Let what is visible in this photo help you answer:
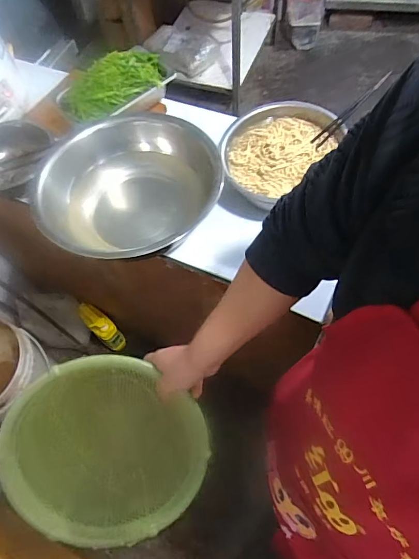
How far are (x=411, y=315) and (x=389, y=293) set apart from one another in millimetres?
24

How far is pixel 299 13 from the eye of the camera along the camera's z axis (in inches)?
96.63

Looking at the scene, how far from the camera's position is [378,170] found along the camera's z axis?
281mm

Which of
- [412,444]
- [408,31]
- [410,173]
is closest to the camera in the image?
[410,173]

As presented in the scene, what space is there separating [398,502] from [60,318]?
127.7cm

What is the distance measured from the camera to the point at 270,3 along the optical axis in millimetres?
2386

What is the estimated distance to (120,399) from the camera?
0.74 metres

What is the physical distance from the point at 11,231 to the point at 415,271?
3.717ft

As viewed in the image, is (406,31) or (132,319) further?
(406,31)

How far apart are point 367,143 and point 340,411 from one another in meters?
0.24

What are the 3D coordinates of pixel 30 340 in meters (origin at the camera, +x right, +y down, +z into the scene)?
(-0.580, 0.197, 1.326)

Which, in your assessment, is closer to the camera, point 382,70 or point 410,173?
point 410,173

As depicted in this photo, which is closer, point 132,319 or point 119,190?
point 119,190

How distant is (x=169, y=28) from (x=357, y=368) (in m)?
2.37

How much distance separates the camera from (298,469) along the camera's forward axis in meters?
0.50

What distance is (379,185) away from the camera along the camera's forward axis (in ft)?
0.92

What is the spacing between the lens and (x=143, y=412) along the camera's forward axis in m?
0.73

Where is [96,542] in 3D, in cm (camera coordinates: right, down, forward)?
(-17.6, 41.1, 64.0)

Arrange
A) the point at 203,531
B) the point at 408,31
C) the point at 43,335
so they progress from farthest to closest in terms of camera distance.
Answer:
the point at 408,31 → the point at 43,335 → the point at 203,531

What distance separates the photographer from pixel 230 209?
794 millimetres

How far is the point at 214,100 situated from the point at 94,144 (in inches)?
56.87

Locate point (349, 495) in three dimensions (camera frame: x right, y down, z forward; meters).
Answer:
(0.138, 0.213, 0.404)

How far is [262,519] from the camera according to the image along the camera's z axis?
4.196 feet
